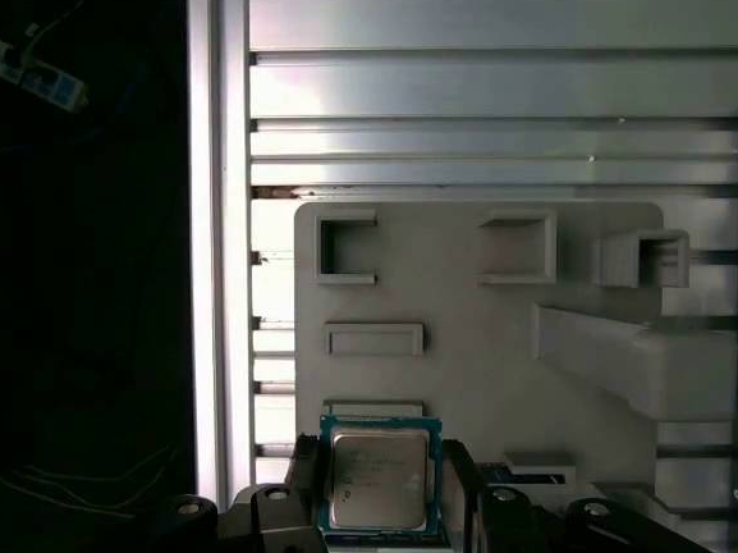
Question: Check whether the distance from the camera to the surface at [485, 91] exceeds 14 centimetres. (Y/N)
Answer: Y.

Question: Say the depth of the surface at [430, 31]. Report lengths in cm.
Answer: 30.6 centimetres.

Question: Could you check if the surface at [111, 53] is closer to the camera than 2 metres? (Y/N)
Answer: Y.

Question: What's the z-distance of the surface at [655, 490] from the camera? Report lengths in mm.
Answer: 309 millimetres.

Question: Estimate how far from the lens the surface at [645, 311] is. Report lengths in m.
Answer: 0.302 metres.

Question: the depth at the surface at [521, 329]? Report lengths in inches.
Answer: 11.9 inches.

